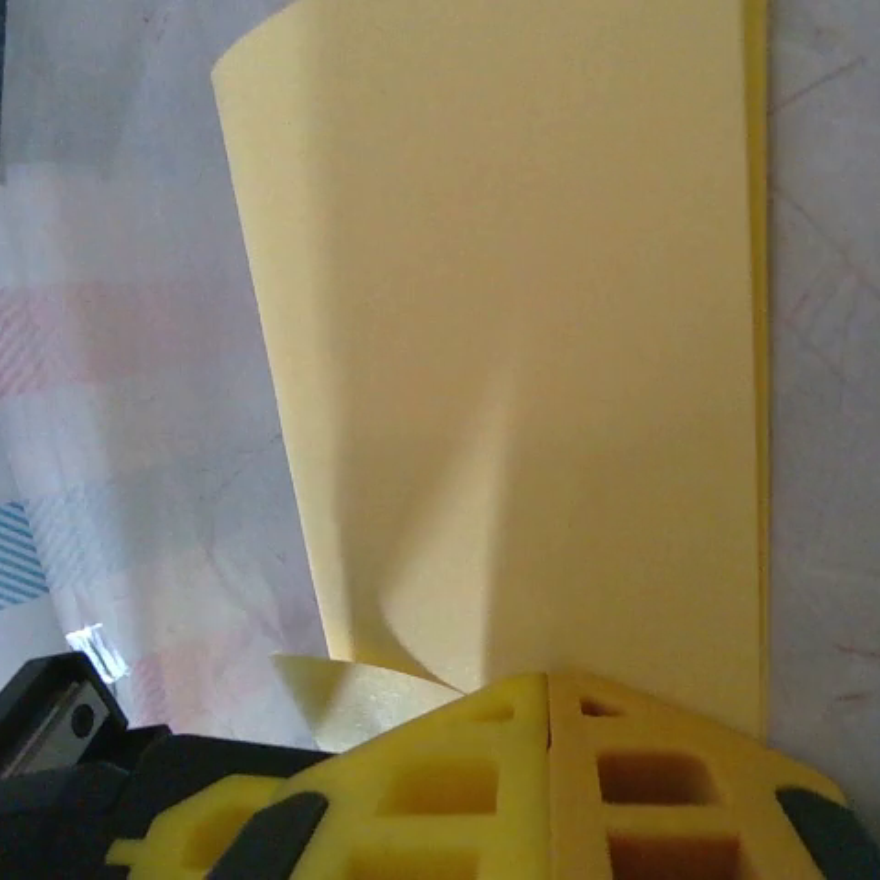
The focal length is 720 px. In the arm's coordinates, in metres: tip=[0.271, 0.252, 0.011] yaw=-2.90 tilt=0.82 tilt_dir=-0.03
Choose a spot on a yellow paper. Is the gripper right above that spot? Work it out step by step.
Yellow paper: pixel (495, 193)
Where the gripper would land: (562, 706)
Gap right in the image ~ -0.006 m
Gap up in the image ~ 0.064 m
Image right, in the arm's axes = (cos(yaw), sin(yaw)) = (cos(-2.90), sin(-2.90)) = (-0.971, -0.239)
Image up, in the arm's axes = (-sin(yaw), cos(yaw)) = (0.239, -0.971)
Move = gap right * image right + gap up * image up = -0.006 * (-0.971, -0.239) + 0.064 * (0.239, -0.971) = (0.021, -0.061) m
Target = tip + move = (0.271, 0.252) + (0.021, -0.061) = (0.292, 0.191) m
Distance to move = sqrt(0.021**2 + (-0.061)**2) = 0.065 m
Lined up (within 0.02 m)? 0.065 >= 0.02, so no
